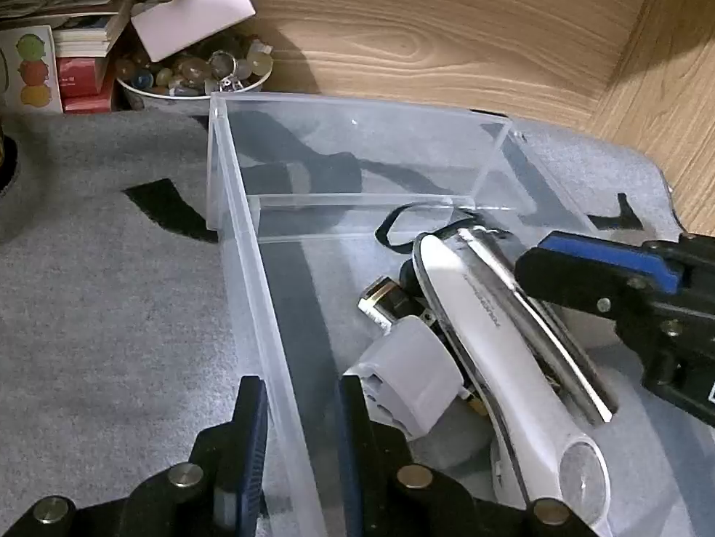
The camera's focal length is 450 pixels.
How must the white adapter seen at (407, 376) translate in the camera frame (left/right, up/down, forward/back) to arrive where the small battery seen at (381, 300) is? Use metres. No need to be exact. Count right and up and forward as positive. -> 0.00, 0.02, 0.05
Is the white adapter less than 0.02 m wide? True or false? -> False.
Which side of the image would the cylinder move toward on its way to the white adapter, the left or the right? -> left
